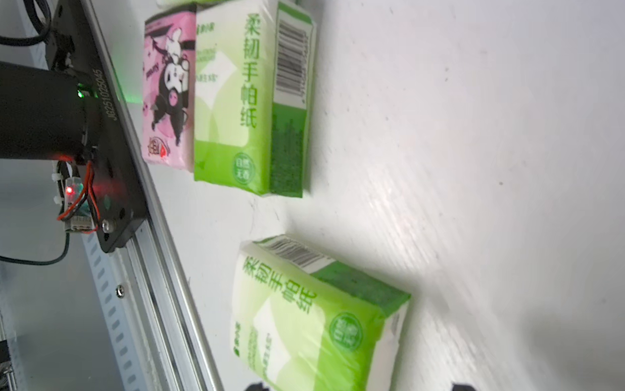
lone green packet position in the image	column 317, row 334
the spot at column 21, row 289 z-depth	19.2 in
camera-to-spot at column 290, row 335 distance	5.1 in
